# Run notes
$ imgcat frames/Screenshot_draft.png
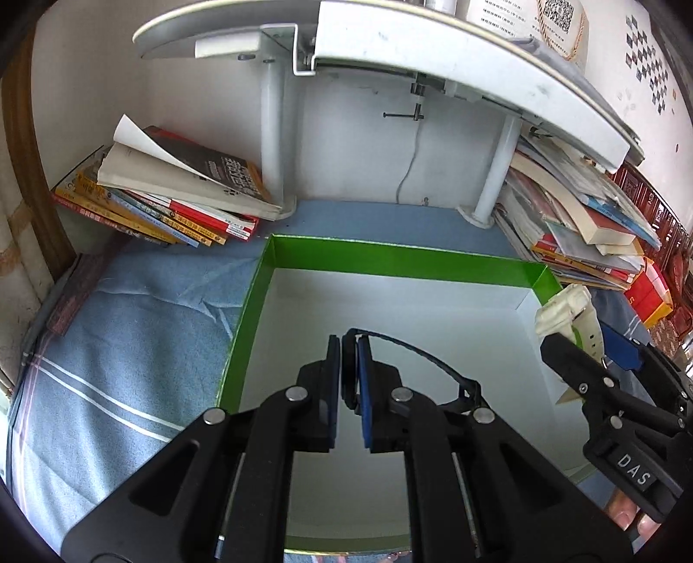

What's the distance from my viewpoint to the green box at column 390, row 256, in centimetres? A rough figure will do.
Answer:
21 centimetres
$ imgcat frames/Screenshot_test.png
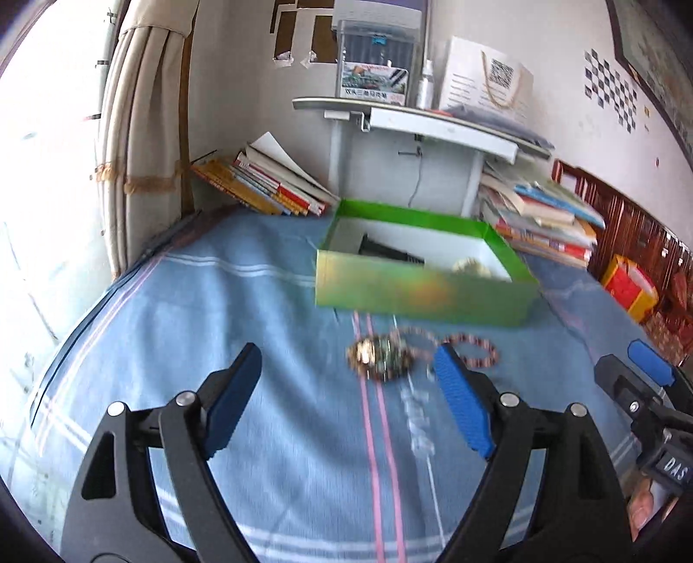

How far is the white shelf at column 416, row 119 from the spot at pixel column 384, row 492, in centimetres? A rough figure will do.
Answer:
42 centimetres
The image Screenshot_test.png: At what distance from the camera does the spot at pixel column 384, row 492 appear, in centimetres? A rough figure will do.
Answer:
14 centimetres
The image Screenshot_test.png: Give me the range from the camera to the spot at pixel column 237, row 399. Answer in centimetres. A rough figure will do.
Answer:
8 centimetres
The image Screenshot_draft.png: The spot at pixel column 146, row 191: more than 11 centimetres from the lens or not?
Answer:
Yes
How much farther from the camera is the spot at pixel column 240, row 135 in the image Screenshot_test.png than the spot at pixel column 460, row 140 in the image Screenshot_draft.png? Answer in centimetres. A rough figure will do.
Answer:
20 centimetres
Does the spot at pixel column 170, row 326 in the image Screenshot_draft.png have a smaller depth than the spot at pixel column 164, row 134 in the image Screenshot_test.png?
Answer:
Yes
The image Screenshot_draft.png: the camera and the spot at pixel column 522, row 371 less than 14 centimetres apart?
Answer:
No
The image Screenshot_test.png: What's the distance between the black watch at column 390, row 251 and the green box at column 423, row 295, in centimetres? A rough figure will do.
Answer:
13 centimetres
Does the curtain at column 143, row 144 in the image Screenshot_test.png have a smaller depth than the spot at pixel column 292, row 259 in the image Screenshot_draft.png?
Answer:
No
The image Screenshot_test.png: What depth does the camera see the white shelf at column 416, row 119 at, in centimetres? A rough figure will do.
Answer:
32 centimetres
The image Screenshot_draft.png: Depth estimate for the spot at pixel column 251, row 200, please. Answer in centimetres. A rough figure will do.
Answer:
28 centimetres
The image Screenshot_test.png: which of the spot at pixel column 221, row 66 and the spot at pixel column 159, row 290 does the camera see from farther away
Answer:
The spot at pixel column 221, row 66
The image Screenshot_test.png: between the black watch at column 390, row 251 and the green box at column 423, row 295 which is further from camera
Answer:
The black watch
